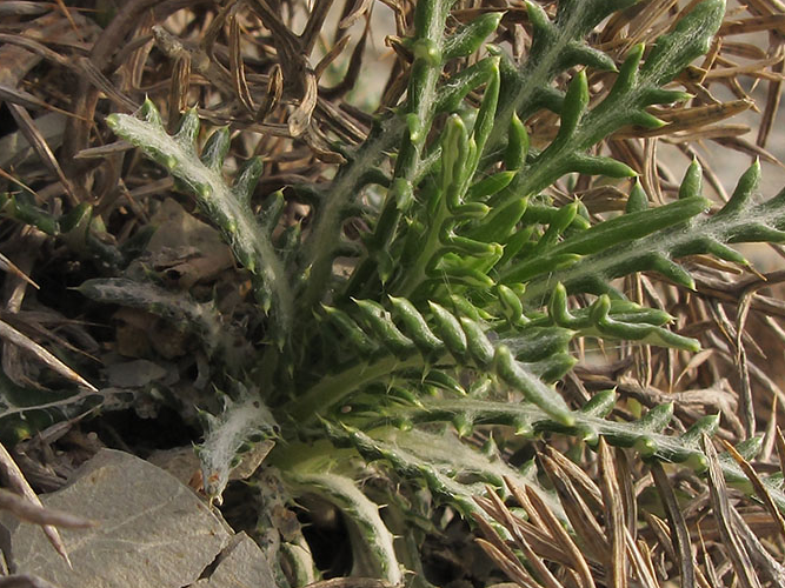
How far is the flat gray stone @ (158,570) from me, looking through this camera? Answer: ~31.5 cm.
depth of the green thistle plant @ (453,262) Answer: ~32.3 cm.
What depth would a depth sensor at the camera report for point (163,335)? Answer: ~35.5 cm.
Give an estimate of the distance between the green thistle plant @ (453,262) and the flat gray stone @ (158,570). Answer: ~7.8 cm.
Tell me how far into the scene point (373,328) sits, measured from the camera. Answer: ~31.8 cm.
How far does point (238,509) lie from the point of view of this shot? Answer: ~35.0 cm.
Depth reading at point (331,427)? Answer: ~33.4 cm.
